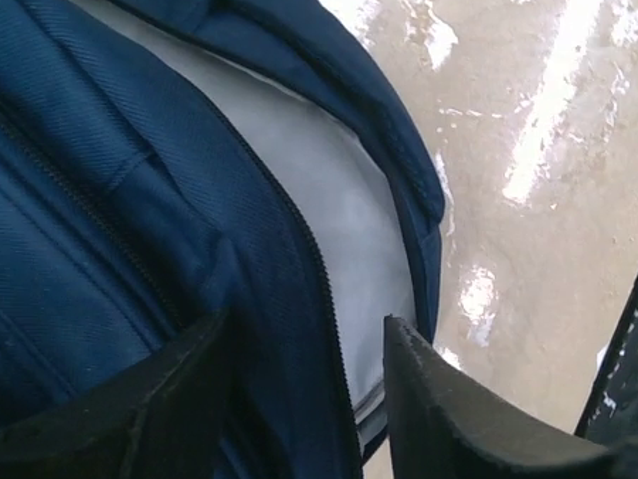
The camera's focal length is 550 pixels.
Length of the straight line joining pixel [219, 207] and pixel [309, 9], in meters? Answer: Estimated: 0.15 meters.
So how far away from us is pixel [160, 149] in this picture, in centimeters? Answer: Its depth is about 13 centimeters.
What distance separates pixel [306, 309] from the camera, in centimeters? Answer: Close to 13 centimeters.
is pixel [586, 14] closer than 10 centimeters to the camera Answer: No.
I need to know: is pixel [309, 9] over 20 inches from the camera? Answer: No.
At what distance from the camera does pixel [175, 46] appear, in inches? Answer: I'd estimate 10 inches.
